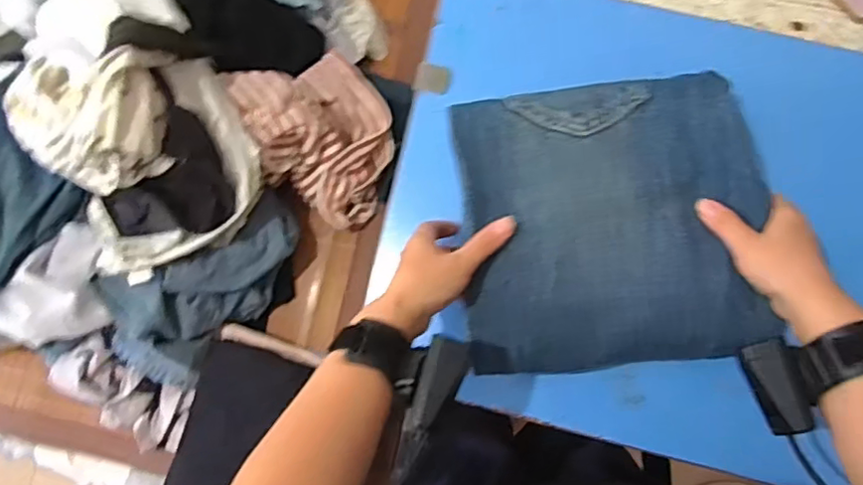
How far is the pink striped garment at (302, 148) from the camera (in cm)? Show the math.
Edge pixels: (334, 51), (334, 229)
Physical size ~ 24.7 cm
Apparent size = 229 - 51 = 178 px
Focal length ~ 590 px
Depth = focal length * physical size / apparent size = 590 * 24.7 / 178 = 81.9 cm
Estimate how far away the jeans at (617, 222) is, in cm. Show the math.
Edge pixels: (464, 226), (771, 195)
Physical size ~ 25.5 cm
Apparent size = sqrt((771 - 464)**2 + (226 - 195)**2) = 309 px
Depth = focal length * physical size / apparent size = 590 * 25.5 / 309 = 48.7 cm
